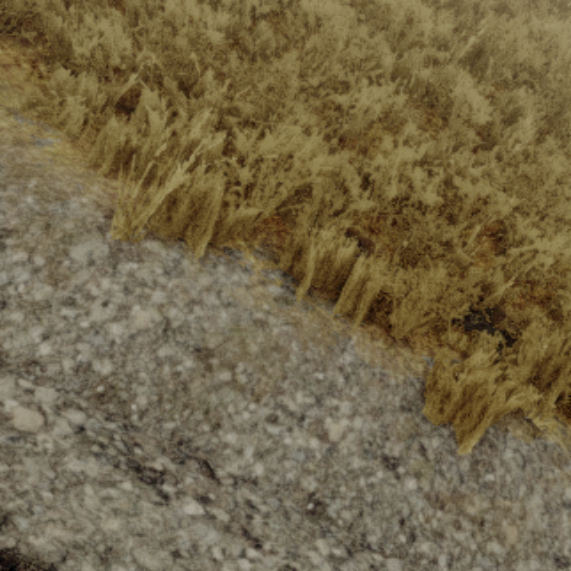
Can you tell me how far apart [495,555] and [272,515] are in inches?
43.2

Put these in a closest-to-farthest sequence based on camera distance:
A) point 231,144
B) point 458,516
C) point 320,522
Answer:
point 320,522, point 458,516, point 231,144

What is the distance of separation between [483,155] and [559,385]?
6.80 feet

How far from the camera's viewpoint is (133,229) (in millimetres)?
2909

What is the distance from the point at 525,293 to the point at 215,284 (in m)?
2.43

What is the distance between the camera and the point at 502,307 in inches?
155

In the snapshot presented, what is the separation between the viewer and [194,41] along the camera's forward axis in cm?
395

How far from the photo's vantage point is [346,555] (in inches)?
90.9

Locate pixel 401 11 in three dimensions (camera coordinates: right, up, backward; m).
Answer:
(0.91, 2.09, -4.32)

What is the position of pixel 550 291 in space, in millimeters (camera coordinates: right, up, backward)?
(1977, -47, -3961)

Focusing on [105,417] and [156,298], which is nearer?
[105,417]

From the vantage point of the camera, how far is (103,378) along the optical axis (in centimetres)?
248

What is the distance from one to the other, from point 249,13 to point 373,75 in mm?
1027

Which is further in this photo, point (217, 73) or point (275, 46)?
point (275, 46)

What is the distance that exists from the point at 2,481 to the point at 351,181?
2.60 m

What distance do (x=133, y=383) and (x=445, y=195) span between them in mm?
2869

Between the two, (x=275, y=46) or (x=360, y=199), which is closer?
(x=360, y=199)

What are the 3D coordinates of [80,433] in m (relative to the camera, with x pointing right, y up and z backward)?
(-0.76, -0.57, -2.29)

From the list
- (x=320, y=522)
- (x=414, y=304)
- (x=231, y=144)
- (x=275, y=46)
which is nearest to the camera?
(x=320, y=522)

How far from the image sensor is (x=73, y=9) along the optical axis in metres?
3.79

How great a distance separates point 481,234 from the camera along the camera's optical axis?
424 cm

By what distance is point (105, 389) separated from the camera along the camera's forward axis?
8.06ft

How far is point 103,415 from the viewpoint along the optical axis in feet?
7.86
